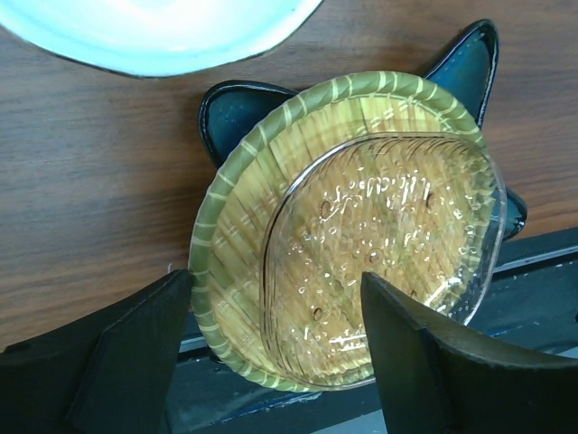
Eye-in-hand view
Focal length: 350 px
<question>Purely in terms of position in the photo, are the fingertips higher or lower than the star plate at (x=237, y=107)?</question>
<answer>Lower</answer>
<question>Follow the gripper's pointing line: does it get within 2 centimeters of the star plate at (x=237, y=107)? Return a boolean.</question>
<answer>False</answer>
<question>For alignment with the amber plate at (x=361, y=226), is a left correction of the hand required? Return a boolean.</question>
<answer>False</answer>
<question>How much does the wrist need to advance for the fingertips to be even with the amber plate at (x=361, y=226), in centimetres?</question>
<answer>4.4</answer>
